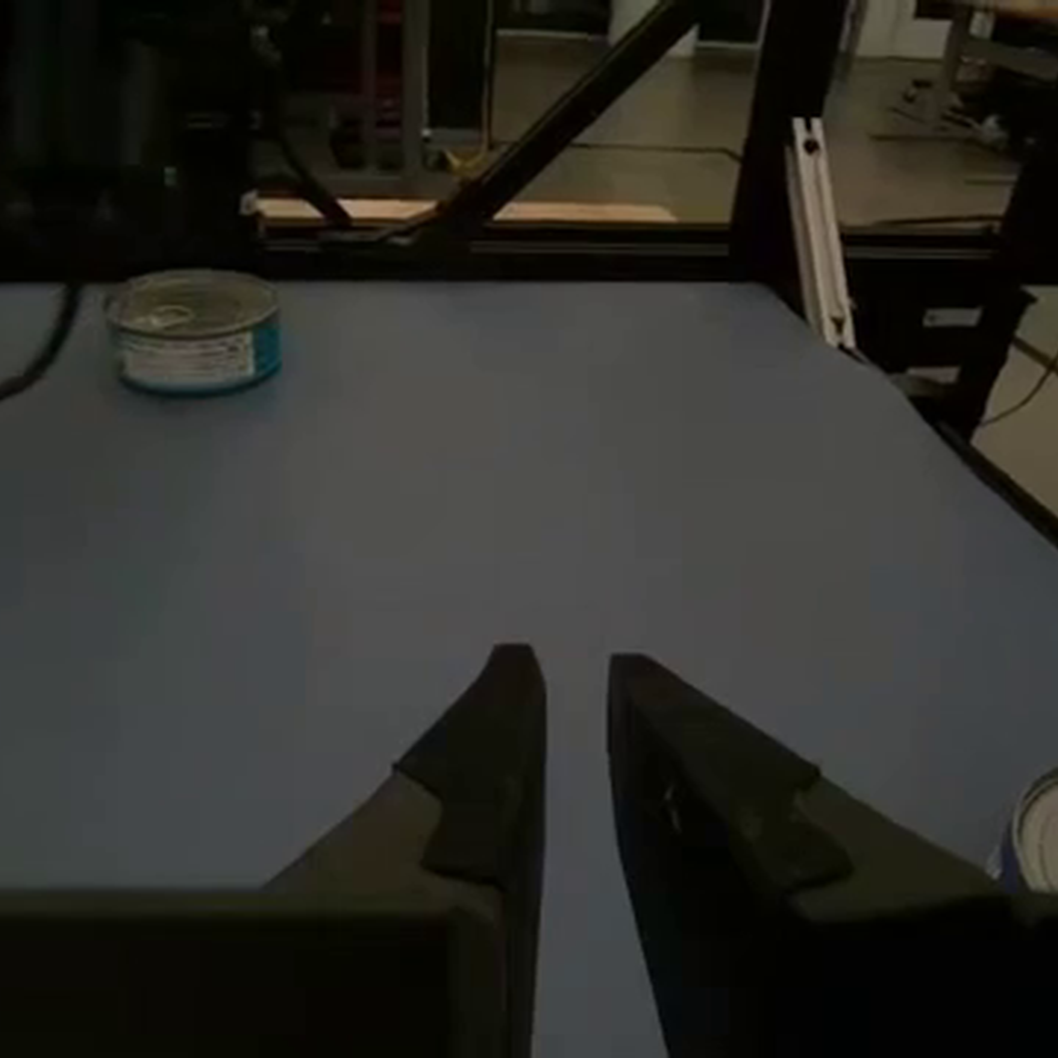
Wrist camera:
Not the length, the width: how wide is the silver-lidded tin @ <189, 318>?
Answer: 7.6 cm
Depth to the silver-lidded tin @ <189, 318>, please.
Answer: 45.7 cm
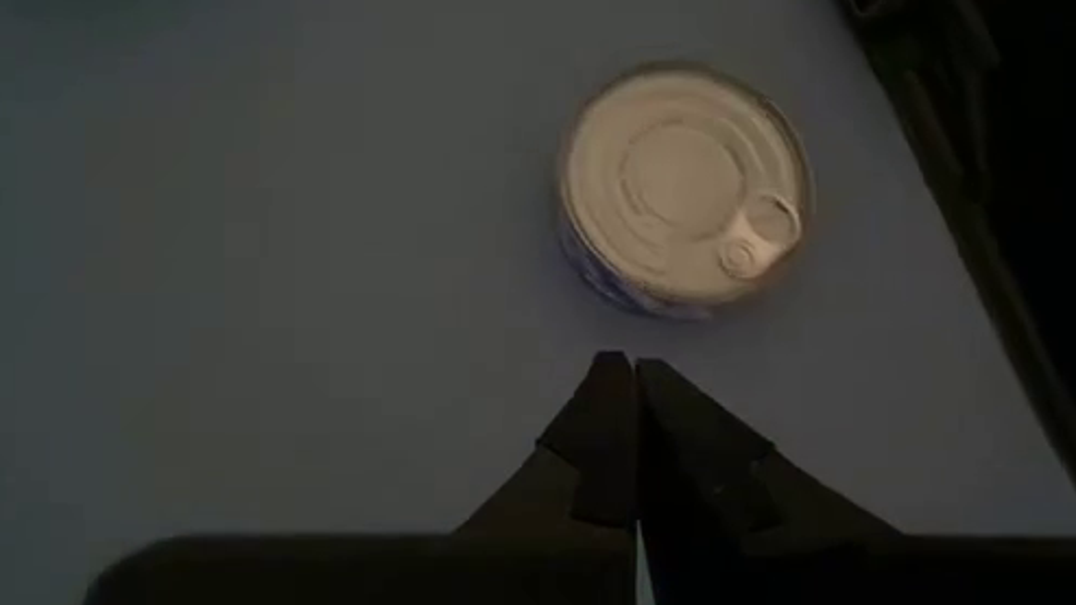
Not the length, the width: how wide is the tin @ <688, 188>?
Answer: 8.2 cm
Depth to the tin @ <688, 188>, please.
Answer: 23.3 cm
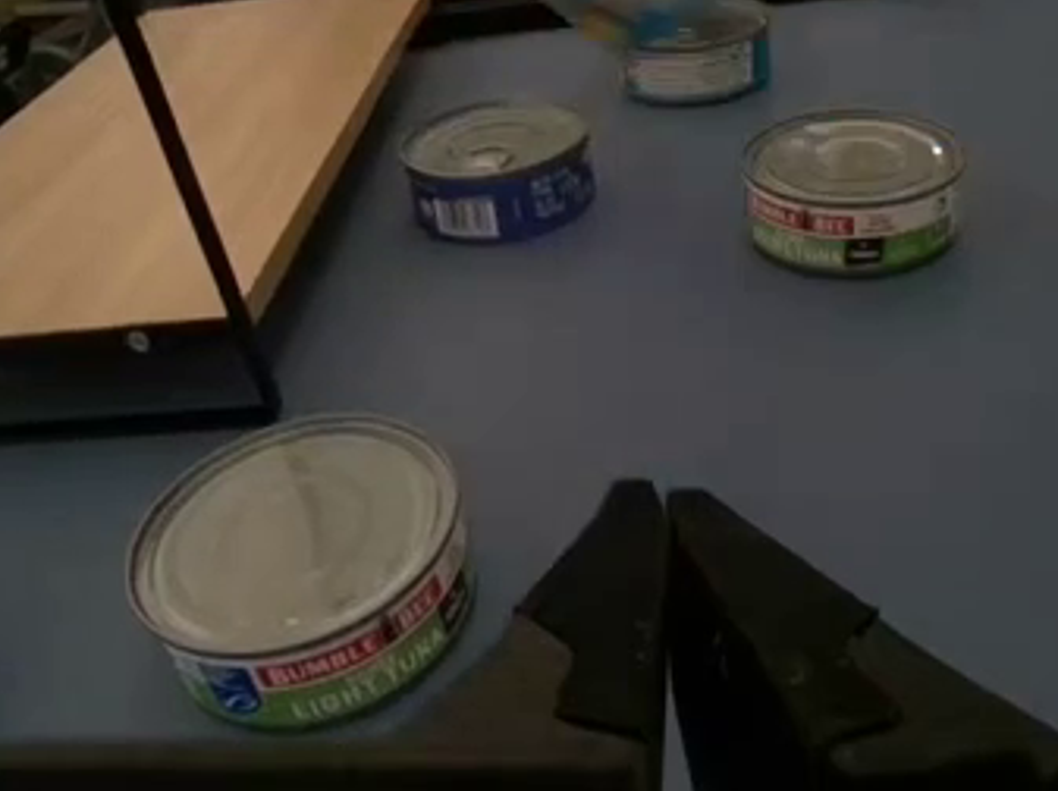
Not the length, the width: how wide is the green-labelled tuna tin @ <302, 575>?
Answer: 7.7 cm
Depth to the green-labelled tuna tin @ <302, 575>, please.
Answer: 24.8 cm
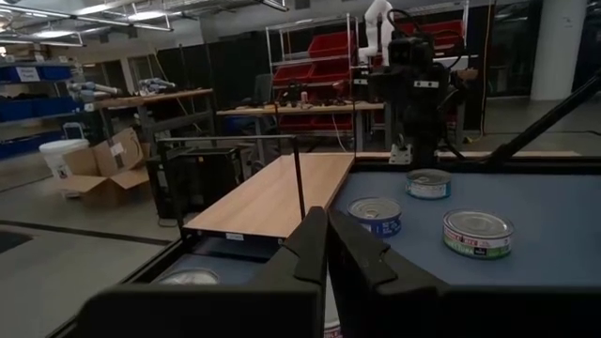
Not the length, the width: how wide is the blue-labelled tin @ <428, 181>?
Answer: 7.7 cm
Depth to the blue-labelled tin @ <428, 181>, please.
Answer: 56.8 cm
